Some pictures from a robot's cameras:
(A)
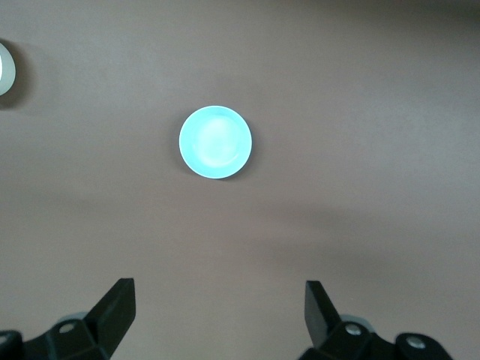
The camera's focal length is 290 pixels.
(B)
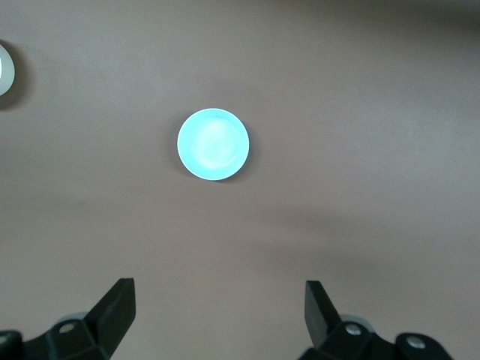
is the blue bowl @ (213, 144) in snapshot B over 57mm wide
Yep
